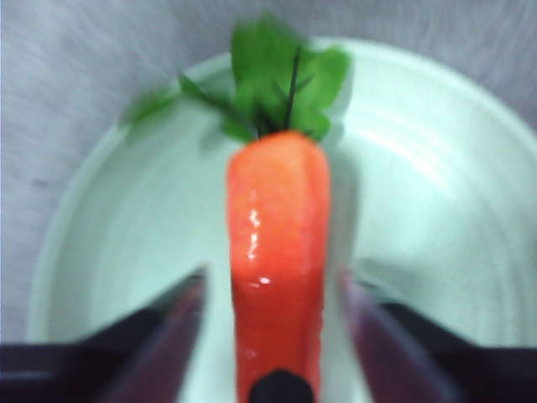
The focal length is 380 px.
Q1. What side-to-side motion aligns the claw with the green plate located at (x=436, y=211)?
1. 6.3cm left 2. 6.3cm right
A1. 2

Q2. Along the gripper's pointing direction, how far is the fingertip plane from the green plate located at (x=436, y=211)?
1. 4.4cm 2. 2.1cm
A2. 2

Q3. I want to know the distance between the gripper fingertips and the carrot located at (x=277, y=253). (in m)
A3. 0.017m.

